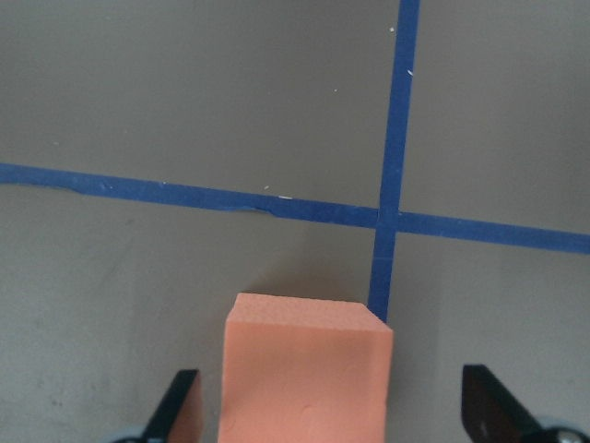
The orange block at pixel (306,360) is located 2 cm from the end effector's fingertips.
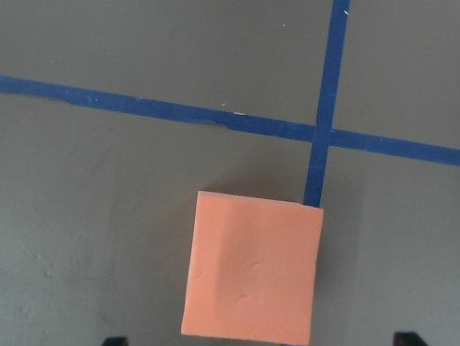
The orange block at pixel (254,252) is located 4 cm from the end effector's fingertips.
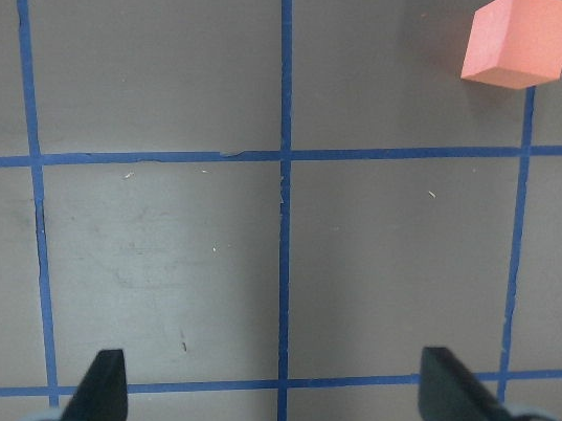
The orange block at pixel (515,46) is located 39 cm from the end effector's fingertips.
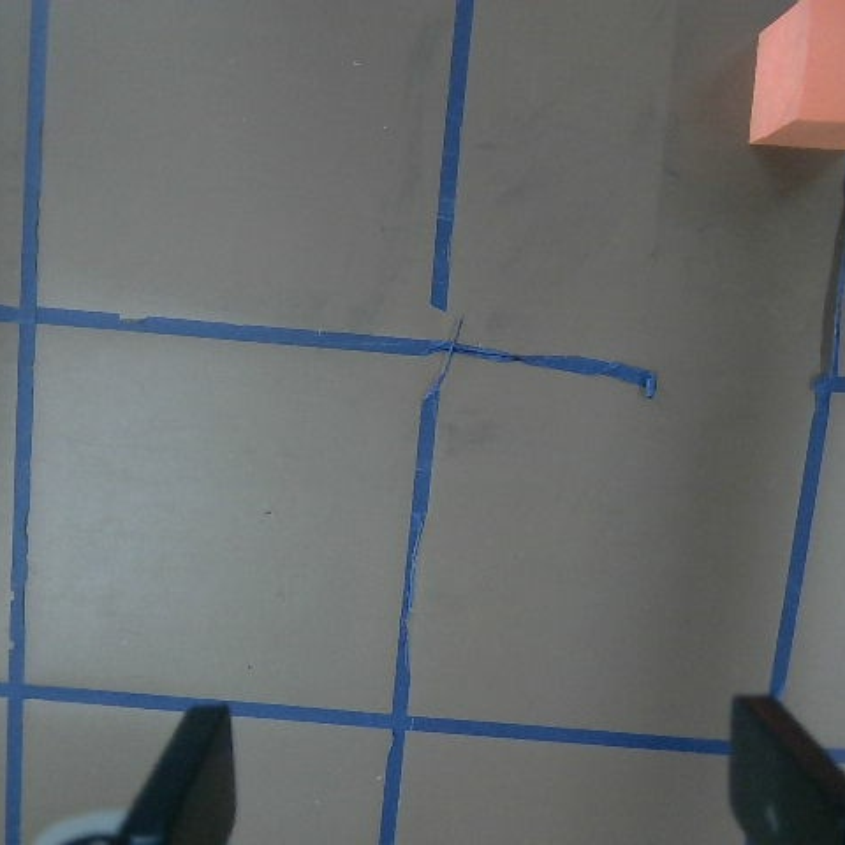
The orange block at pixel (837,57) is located 41 cm from the end effector's fingertips.
